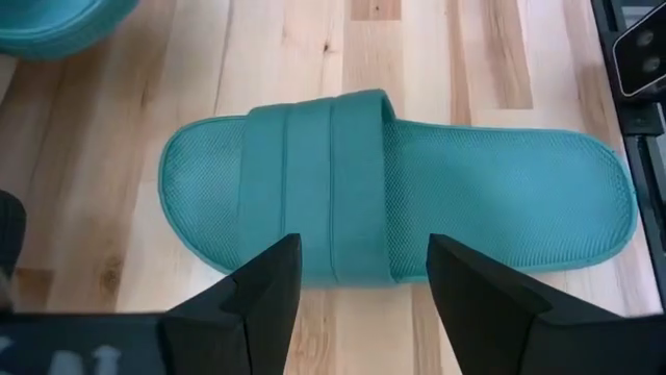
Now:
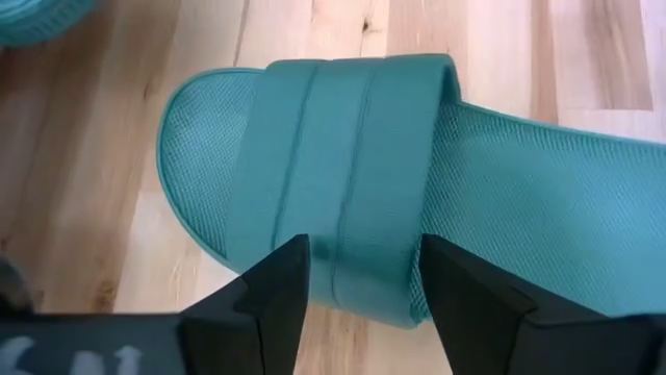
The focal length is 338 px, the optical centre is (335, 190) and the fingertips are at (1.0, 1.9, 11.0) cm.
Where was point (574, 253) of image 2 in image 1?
[496, 217]
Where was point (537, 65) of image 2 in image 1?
[454, 79]
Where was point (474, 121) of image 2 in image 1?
[408, 131]
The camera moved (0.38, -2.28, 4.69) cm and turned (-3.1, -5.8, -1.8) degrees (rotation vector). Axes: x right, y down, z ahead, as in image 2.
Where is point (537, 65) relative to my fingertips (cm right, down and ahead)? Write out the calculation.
In image 1: (454, 79)
Lens distortion: small
Without the rotation = (454, 79) rotated by (3.1, 5.8, 1.8) degrees = (501, 58)
Shift in x = 501 − 537 = -36 px
Pixels from centre = 501 − 335 = 166 px
Depth = (focal length × move right − pixels from centre × move ahead) / shift = (338 × 0.38 − 166 × 4.69) / (-36) = (128.44 − 778.54) / (-36) = -650.1 / (-36) = 18.1 cm
Right of the camera = (x − centre x) × depth / focal length = (537 − 335) × 18.1 / 338 = 10.8 cm
Down from the camera = (y − centre y) × depth / focal length = (65 − 190) × 18.1 / 338 = -6.7 cm
Offset = (right, down, depth) − fingertips = (10.8, -6.7, 18.1) − (1.0, 1.9, 11.0) = (9.8, -8.6, 7.1) cm
Between the fingers? no
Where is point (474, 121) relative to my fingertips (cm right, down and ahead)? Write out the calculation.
In image 1: (408, 131)
Lens distortion: small
Without the rotation = (408, 131) rotated by (3.1, 5.8, 1.8) degrees = (448, 113)
Shift in x = 448 − 474 = -26 px
Pixels from centre = 448 − 335 = 113 px
Depth = (focal length × move right − pixels from centre × move ahead) / shift = (338 × 0.38 − 113 × 4.69) / (-26) = (128.44 − 529.97) / (-26) = -401.53 / (-26) = 15.4 cm
Right of the camera = (x − centre x) × depth / focal length = (474 − 335) × 15.4 / 338 = 6.3 cm
Down from the camera = (y − centre y) × depth / focal length = (121 − 190) × 15.4 / 338 = -3.1 cm
Offset = (right, down, depth) − fingertips = (6.3, -3.1, 15.4) − (1.0, 1.9, 11.0) = (5.3, -5.0, 4.4) cm
Between the fingers? no
